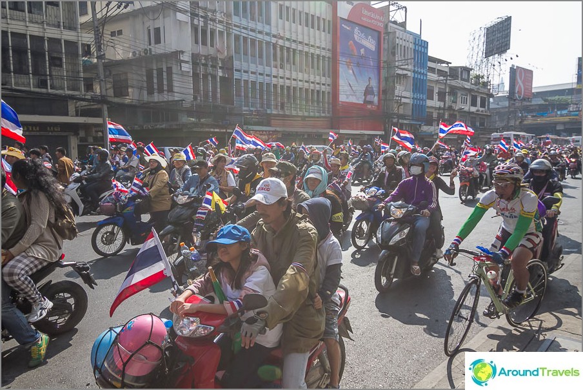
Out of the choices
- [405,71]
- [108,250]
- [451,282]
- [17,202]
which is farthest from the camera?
[405,71]

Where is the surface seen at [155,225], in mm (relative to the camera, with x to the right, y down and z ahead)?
(-2469, 555, 7043)

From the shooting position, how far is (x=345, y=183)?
794 cm

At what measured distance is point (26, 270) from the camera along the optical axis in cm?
350

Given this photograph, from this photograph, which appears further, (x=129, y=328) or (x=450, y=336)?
(x=450, y=336)

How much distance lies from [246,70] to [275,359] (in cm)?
3528

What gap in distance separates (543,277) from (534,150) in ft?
70.2

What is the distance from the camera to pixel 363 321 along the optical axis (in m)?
4.36

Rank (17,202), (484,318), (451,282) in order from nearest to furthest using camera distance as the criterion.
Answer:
(17,202) < (484,318) < (451,282)

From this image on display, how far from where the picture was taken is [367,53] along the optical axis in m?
46.0

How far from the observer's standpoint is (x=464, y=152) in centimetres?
1630

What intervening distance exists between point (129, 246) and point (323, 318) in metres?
6.06

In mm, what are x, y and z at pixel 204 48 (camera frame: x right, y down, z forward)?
(-7215, -12114, 32125)

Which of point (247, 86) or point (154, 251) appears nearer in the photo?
point (154, 251)

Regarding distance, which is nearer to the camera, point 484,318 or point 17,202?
point 17,202

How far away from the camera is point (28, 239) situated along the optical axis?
3.53 m

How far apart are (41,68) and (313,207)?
27230mm

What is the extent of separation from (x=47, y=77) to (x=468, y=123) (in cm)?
4598

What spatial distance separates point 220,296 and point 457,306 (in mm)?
2366

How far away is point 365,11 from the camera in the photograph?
1761 inches

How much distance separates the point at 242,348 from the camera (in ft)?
7.82

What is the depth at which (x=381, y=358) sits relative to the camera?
3578mm

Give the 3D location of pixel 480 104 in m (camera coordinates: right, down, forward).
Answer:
(24.89, -11.83, 51.16)
